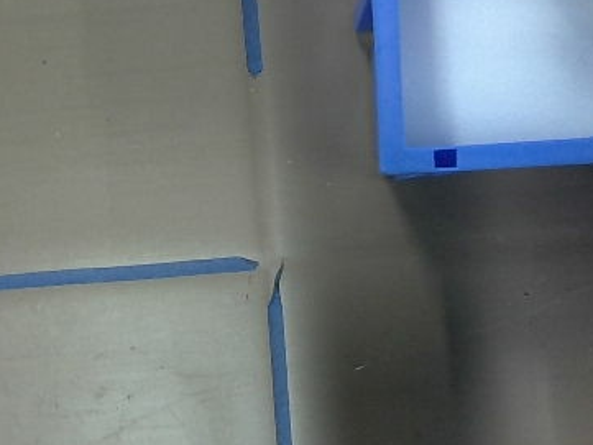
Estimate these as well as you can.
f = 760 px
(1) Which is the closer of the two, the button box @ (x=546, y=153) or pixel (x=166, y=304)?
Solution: It looks like the button box @ (x=546, y=153) is nearer.
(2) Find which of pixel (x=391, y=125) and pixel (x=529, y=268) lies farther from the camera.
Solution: I think pixel (x=529, y=268).
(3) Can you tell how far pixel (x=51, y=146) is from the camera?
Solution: That's 0.494 m.
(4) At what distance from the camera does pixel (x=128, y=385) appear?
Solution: Its depth is about 0.498 m.
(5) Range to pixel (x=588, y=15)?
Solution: Its depth is about 0.464 m.
